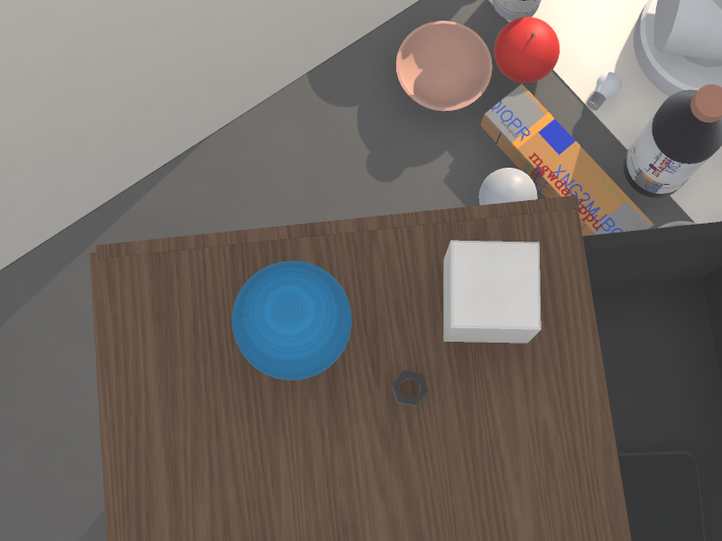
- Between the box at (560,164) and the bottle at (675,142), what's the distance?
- 0.131 m
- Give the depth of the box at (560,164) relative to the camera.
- 1.096 m
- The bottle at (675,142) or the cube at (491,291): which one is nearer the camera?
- The cube
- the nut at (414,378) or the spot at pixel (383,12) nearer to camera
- The nut at (414,378)
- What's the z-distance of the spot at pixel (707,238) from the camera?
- 0.631 m
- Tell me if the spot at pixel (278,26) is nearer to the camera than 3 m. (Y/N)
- Y
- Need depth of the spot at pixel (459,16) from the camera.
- 1.169 m
